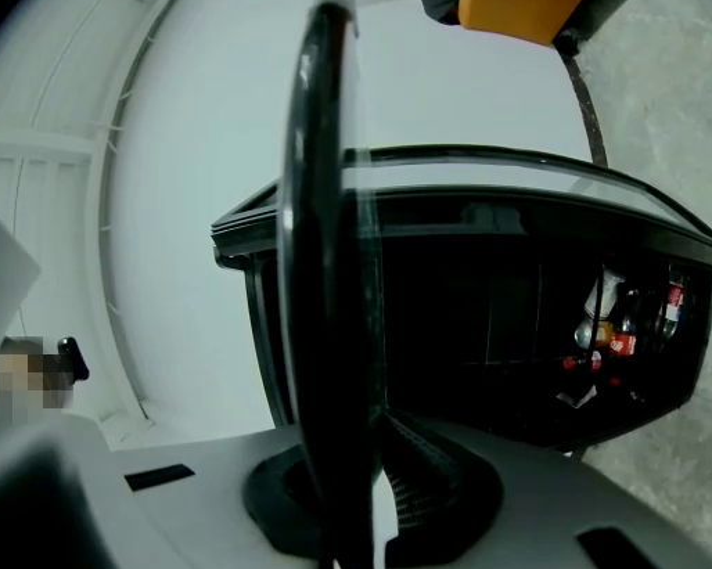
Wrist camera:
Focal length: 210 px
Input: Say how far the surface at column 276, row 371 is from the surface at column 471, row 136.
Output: About 0.65 metres.
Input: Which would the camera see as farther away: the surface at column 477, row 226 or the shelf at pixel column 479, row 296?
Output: The shelf at pixel column 479, row 296.
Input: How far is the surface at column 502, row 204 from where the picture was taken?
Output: About 0.15 metres.
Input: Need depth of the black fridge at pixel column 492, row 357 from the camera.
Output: About 0.48 metres.
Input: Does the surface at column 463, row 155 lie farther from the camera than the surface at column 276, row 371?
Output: Yes.
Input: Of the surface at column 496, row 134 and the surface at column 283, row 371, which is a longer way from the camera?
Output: The surface at column 496, row 134.
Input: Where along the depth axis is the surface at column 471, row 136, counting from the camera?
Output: About 0.41 metres.
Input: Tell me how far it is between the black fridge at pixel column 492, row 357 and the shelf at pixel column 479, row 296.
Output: About 0.18 metres.
